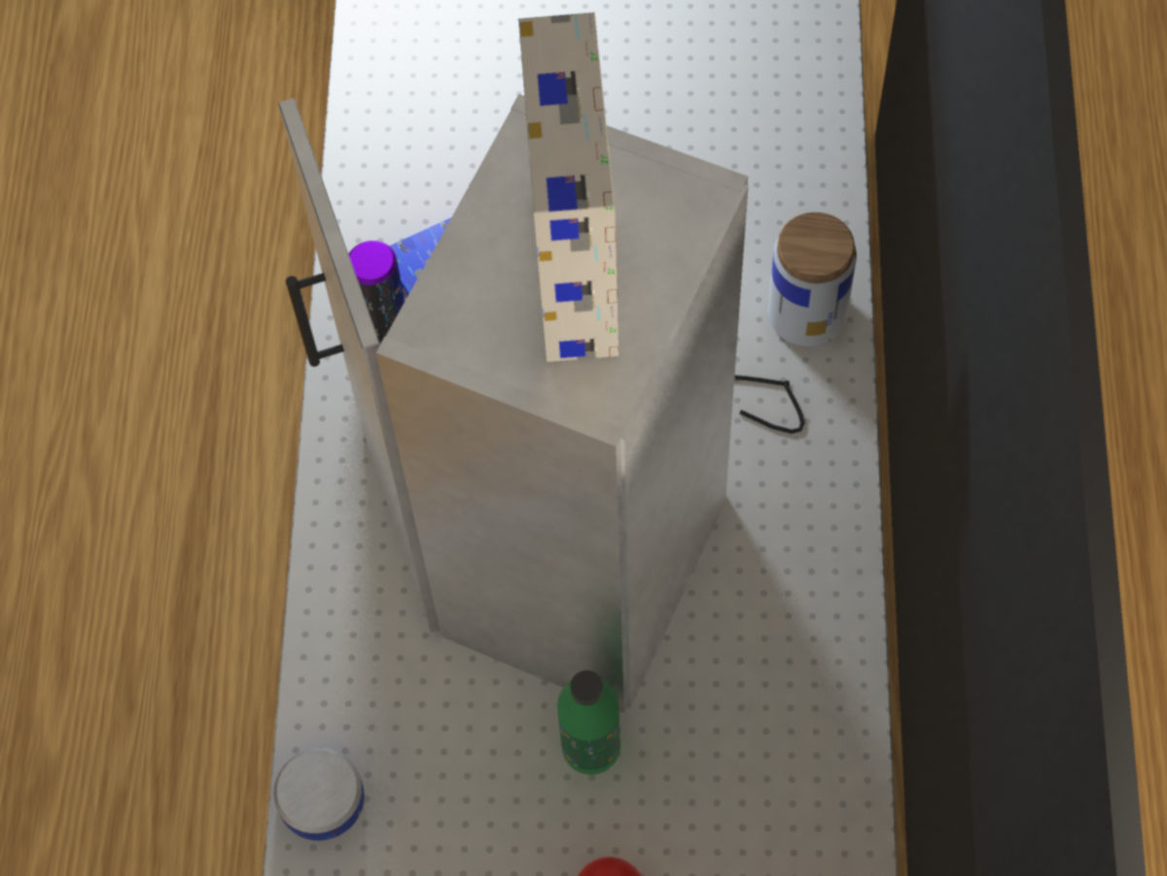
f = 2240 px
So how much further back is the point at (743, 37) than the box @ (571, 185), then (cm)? around 105 centimetres
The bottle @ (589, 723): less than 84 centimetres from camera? no
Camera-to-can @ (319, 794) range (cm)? around 216 centimetres
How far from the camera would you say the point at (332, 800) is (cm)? around 215 centimetres
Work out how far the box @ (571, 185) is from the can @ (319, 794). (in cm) around 85 centimetres
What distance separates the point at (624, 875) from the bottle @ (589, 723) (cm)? around 15 centimetres
